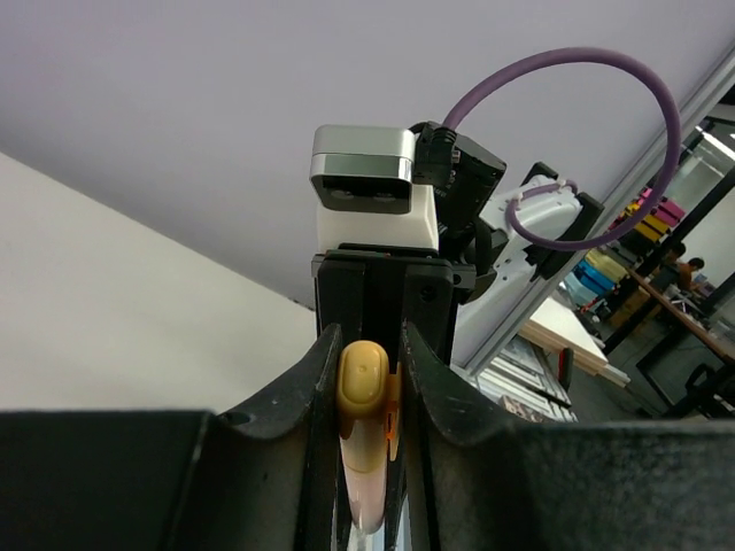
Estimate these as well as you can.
Which one's nearer, the surface at (427,189) or the surface at (35,305)? Tell me briefly. Answer: The surface at (427,189).
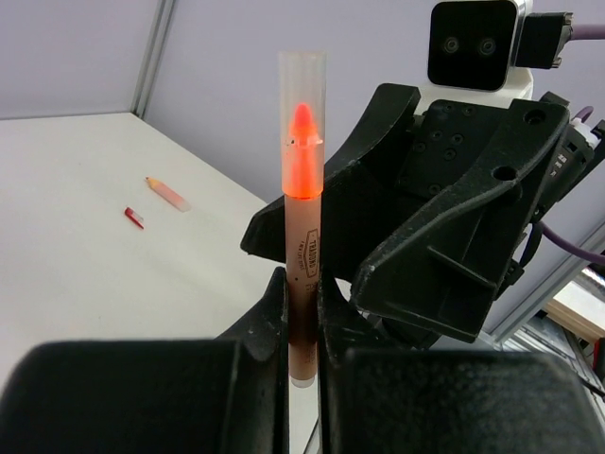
Which one's nearer, the surface at (185,37) or the surface at (280,242)? Tell me briefly. Answer: The surface at (280,242).
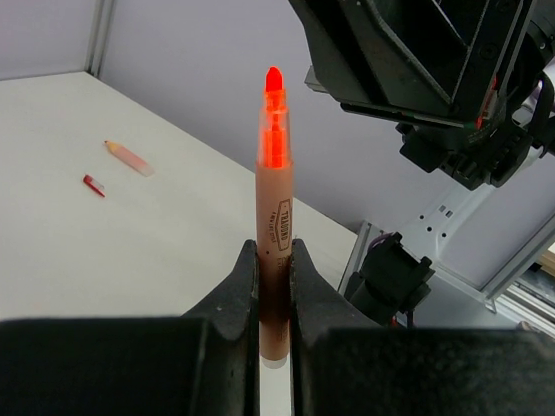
Which one's nearer, the surface at (175,129) or the surface at (526,148)? Tell me briefly. Answer: The surface at (526,148).
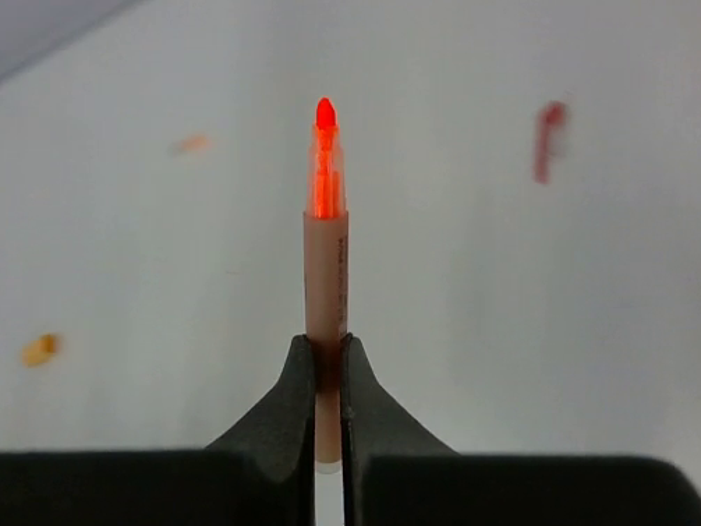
Which one's nearer, the surface at (163,293) or the surface at (473,187)? Tell me briefly. Answer: The surface at (473,187).
